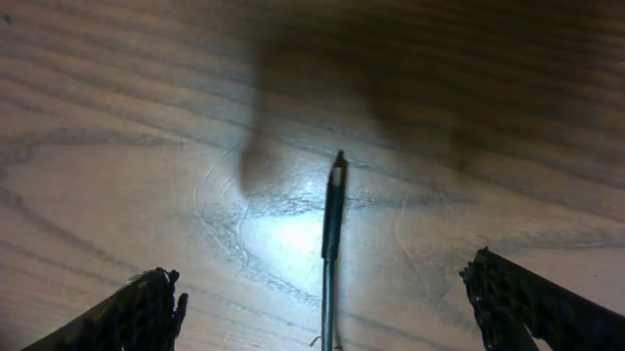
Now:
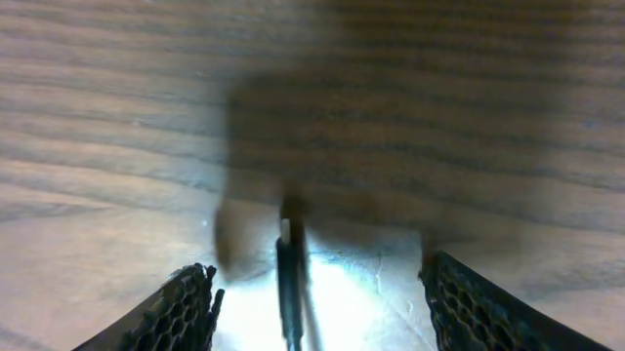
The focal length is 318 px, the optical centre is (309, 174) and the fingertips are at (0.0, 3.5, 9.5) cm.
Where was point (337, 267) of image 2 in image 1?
[366, 211]
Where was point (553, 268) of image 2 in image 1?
[526, 230]
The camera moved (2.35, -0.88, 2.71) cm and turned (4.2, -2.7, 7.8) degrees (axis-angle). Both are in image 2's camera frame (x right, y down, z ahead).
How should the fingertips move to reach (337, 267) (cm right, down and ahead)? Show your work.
In image 1: (366, 211)
Lens distortion: small
With the camera's turn undone = (366, 211) rotated by (-4.2, 2.7, -7.8) degrees = (388, 226)
Disparity in x = 388 − 337 = 51 px
Pixels from centre = 388 − 309 = 79 px
Depth = (focal length × move right − pixels from centre × move ahead) ÷ disparity = (318 × 2.35 − 79 × 2.71) ÷ 51 = (747.3 − 214.09) ÷ 51 = 533.21 ÷ 51 = 10.5 cm
Right of the camera = (x − centre x) × depth ÷ focal length = (337 − 309) × 10.5 ÷ 318 = 0.9 cm
Down from the camera = (y − centre y) × depth ÷ focal length = (267 − 174) × 10.5 ÷ 318 = 3.1 cm
From the fingertips = (right, down, depth) − fingertips = (0.9, 3.1, 10.5) − (0.0, 3.5, 9.5) = (0.9, -0.4, 1.0) cm
Between the fingers? maybe
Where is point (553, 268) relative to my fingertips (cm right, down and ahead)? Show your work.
In image 1: (526, 230)
Lens distortion: small
With the camera's turn undone = (526, 230) rotated by (-4.2, 2.7, -7.8) degrees = (559, 224)
Disparity in y = 224 − 268 = -44 px
Pixels from centre = 224 − 174 = 50 px
Depth = (focal length × move down − pixels from centre × move ahead) ÷ disparity = (318 × (-0.88) − 50 × 2.71) ÷ (-44) = (-279.84 − 135.5) ÷ (-44) = -415.34 ÷ (-44) = 9.4 cm
Right of the camera = (x − centre x) × depth ÷ focal length = (553 − 309) × 9.4 ÷ 318 = 7.2 cm
Down from the camera = (y − centre y) × depth ÷ focal length = (268 − 174) × 9.4 ÷ 318 = 2.8 cm
From the fingertips = (right, down, depth) − fingertips = (7.2, 2.8, 9.4) − (0.0, 3.5, 9.5) = (7.2, -0.7, -0.1) cm
Between the fingers? no
